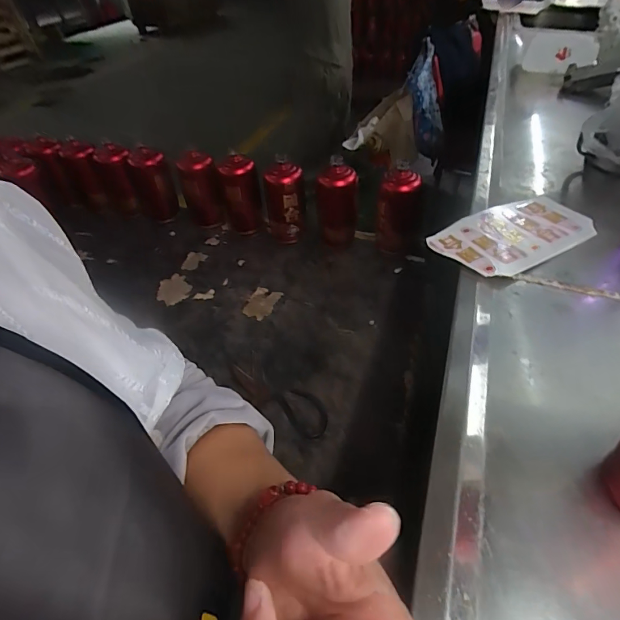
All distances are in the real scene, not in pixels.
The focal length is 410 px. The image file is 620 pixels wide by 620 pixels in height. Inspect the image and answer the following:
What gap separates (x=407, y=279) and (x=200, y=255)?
445mm

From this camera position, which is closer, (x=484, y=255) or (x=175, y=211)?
(x=484, y=255)

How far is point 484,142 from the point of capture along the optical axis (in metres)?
0.810

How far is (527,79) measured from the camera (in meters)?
1.153

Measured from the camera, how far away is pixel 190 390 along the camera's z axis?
12.95 inches

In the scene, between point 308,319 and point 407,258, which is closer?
point 308,319

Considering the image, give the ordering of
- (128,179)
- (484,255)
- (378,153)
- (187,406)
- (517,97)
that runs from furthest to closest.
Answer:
(378,153), (517,97), (128,179), (484,255), (187,406)

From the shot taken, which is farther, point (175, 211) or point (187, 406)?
point (175, 211)

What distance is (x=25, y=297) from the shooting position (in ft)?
0.643

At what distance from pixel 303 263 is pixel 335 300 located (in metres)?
0.123

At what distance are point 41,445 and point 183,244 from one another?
2.653 feet

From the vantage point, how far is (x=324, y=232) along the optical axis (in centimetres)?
88.3

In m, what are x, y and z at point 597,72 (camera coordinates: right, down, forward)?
(0.709, -0.586, 1.014)

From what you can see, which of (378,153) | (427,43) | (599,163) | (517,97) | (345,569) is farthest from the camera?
(378,153)

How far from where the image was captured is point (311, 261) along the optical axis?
33.61 inches

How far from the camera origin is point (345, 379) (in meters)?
0.636

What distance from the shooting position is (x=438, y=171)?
4.589 feet

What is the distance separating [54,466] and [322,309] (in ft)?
1.980

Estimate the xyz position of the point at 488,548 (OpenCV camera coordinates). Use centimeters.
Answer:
(13.7, 18.2, 31.4)

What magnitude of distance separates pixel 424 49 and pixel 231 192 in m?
0.772

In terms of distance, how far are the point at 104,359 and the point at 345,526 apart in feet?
0.526

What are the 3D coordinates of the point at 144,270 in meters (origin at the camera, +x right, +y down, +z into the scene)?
(-0.355, -0.085, 0.884)

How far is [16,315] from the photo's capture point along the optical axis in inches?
7.51
